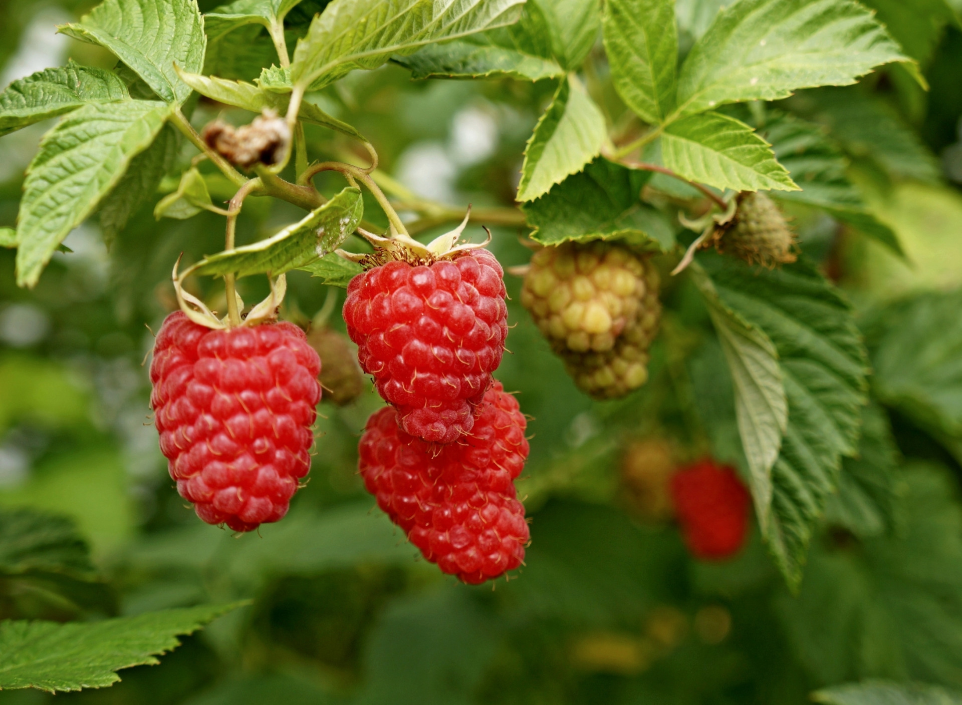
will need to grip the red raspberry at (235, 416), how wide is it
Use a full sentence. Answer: The red raspberry at (235, 416) is approximately 1.8 centimetres in width.
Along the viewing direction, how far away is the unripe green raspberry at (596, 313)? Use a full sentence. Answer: From the viewpoint of this photo, the unripe green raspberry at (596, 313) is 14.6 centimetres away.
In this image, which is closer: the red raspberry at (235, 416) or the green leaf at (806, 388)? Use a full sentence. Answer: Between the red raspberry at (235, 416) and the green leaf at (806, 388), the one that comes first in depth is the red raspberry.
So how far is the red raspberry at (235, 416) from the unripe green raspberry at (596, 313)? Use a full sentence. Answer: The distance separating the red raspberry at (235, 416) and the unripe green raspberry at (596, 313) is roughly 5.0 centimetres.
